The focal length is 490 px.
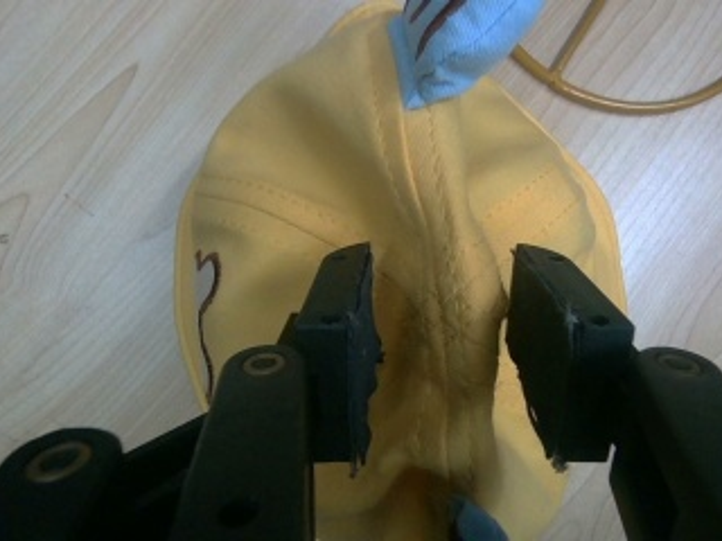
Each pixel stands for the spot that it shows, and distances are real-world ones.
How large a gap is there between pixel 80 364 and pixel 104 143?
0.316ft

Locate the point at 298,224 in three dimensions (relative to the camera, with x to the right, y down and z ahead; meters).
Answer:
(-0.015, -0.012, 0.126)

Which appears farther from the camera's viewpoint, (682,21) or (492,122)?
(682,21)

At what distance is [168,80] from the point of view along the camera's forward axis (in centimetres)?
22.1

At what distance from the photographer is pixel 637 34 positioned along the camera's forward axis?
0.715 ft

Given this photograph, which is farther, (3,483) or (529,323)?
(529,323)

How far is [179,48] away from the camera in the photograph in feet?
0.72

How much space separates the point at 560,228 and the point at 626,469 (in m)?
0.08

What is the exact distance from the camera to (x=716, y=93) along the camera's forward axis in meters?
0.22

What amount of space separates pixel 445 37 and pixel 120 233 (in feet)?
0.61

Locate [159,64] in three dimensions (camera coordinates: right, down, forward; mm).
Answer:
(-88, -91, 221)

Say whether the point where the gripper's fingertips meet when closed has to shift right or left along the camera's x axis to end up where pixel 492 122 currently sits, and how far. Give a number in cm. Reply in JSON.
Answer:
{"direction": "right", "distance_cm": 2.0}

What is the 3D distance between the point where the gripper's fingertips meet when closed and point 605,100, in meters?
0.16

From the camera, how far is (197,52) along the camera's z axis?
0.22 m

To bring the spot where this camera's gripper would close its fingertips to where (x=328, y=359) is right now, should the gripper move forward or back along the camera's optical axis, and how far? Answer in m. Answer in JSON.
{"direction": "back", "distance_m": 0.036}

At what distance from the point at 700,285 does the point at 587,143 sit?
0.278ft

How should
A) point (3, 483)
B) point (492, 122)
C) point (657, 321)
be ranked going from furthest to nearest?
point (657, 321) > point (492, 122) > point (3, 483)

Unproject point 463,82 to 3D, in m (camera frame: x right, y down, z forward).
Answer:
(0.017, -0.031, 0.080)

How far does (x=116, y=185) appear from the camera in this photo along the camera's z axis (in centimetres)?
22.0

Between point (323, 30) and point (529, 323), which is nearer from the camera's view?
point (529, 323)

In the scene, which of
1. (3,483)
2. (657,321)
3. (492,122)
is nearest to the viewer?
(3,483)

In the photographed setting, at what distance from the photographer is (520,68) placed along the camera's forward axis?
0.22 metres

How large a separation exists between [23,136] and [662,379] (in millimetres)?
254

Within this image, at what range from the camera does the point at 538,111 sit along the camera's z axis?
0.717 feet

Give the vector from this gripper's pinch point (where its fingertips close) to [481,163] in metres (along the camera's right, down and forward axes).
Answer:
(0.014, -0.036, 0.017)

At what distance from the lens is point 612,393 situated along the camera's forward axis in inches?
2.90

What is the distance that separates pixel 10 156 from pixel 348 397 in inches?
8.54
